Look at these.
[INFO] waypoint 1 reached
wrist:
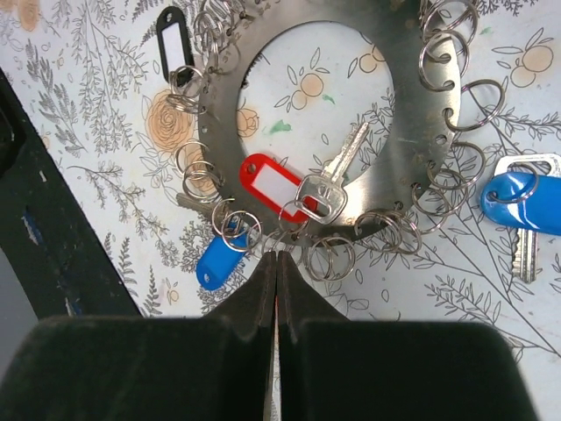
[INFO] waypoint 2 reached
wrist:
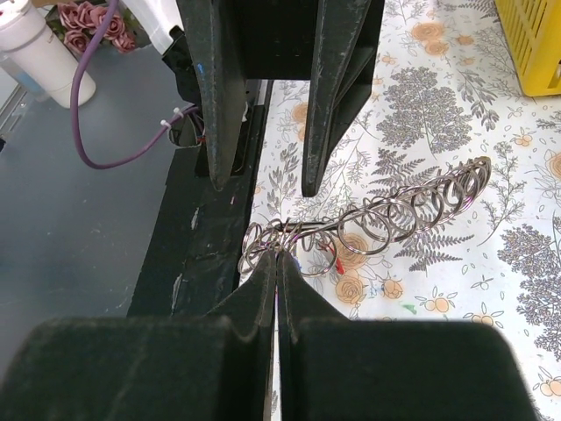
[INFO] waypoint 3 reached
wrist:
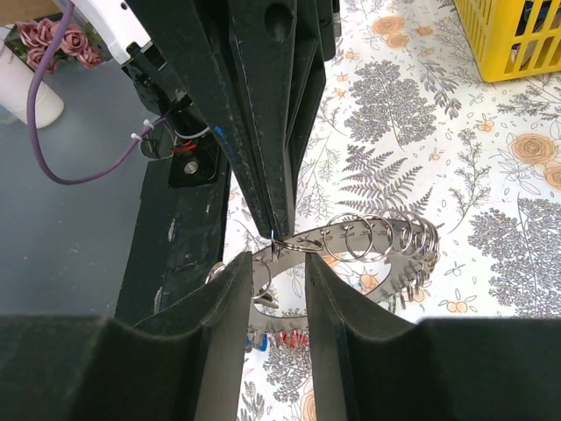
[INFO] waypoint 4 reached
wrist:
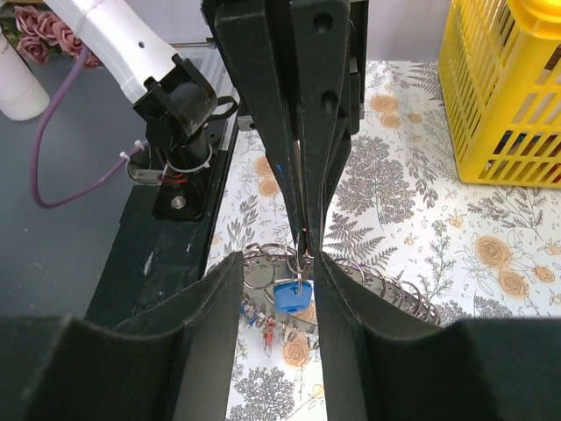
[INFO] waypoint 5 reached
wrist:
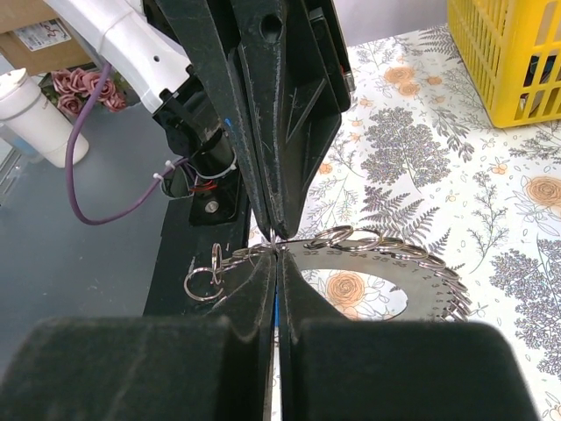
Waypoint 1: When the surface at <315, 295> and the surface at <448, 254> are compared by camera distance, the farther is the surface at <448, 254>.
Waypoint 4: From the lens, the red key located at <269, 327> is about 367 mm away.
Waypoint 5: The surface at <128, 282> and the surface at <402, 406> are 471 mm apart.
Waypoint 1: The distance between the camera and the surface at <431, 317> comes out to 162 mm.
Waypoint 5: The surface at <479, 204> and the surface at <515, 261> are 72 mm apart.
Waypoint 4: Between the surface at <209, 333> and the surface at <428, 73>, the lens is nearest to the surface at <209, 333>.
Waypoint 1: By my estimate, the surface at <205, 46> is 202 mm from the camera.
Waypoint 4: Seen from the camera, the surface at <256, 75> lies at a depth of 146 mm.
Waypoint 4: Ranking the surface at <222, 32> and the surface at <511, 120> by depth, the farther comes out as the surface at <511, 120>.
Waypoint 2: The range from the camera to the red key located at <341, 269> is 346 mm.
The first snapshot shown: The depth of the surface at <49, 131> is 279 mm.
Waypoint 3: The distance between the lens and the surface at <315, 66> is 152 mm.
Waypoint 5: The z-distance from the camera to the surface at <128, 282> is 445 mm.
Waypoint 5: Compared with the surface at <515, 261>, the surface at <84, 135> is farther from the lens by 376 mm.
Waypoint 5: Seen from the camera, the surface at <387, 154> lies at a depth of 449 mm.
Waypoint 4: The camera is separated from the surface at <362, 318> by 78 mm.
